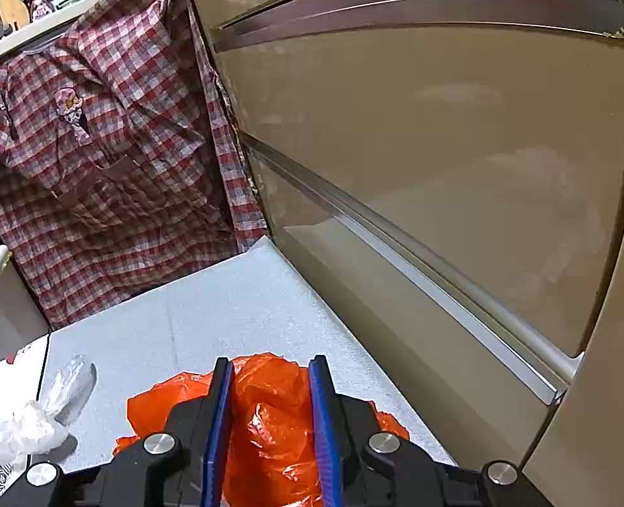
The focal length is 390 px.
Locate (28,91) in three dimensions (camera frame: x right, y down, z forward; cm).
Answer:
(-67.0, -41.0, 71.1)

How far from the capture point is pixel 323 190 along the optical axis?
1.266 feet

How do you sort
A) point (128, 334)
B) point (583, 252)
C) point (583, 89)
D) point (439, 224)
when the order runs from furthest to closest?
point (128, 334) → point (439, 224) → point (583, 252) → point (583, 89)

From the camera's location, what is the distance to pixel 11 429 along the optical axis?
0.935ft

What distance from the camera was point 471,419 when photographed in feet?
0.840

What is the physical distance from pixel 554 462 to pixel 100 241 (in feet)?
3.473

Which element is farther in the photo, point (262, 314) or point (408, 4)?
point (262, 314)

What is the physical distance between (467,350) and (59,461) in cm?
39.4

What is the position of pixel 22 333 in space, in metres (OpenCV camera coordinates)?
(-0.706, 0.190, 0.760)

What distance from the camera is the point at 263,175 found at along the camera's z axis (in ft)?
1.929

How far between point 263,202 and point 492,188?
514mm

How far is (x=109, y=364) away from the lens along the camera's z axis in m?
0.416

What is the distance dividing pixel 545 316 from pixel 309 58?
0.824ft

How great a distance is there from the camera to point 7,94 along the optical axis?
689mm

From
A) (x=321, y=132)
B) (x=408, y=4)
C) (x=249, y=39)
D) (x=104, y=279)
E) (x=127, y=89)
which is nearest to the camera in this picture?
(x=408, y=4)

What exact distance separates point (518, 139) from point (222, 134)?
1.907 feet

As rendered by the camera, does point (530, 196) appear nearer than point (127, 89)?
Yes

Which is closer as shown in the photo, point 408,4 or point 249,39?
point 408,4

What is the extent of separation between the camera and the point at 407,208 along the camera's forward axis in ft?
0.831

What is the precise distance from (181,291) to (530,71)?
1.611 feet

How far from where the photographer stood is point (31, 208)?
0.828 m

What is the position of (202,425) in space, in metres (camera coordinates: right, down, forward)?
(-0.024, 0.039, 0.080)

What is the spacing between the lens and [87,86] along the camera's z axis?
70.2cm
